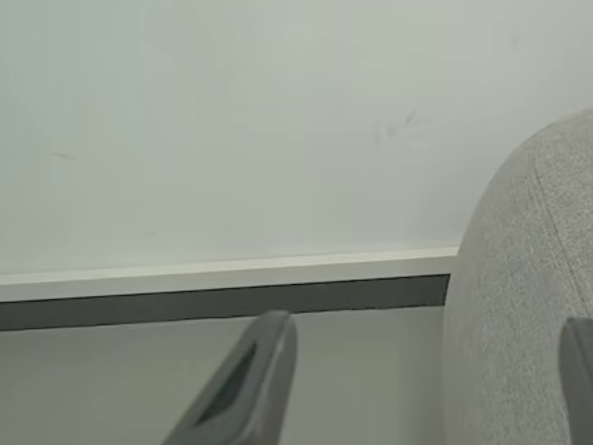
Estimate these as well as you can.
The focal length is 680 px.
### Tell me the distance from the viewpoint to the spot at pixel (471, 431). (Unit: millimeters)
268 millimeters.

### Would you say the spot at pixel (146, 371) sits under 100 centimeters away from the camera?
Yes.

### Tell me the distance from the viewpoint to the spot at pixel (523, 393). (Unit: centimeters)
22.7 centimeters.

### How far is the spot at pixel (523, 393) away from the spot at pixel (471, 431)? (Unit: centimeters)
5.0 centimeters.

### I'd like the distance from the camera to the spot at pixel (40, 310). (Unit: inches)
29.6 inches.

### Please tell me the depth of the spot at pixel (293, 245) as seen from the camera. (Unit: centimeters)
68.1 centimeters.

